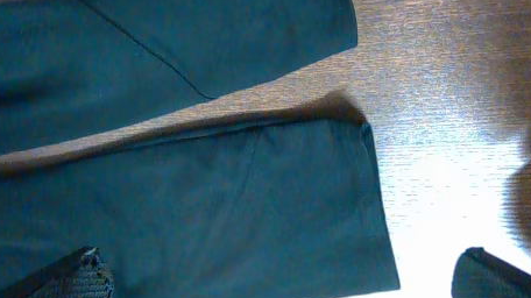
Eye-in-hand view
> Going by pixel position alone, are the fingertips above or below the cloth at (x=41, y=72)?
The fingertips appear below the cloth at (x=41, y=72) in the image.
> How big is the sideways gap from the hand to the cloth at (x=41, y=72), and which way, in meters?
Estimate: 0.150 m left.
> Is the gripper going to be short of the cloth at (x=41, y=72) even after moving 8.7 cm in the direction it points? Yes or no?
yes
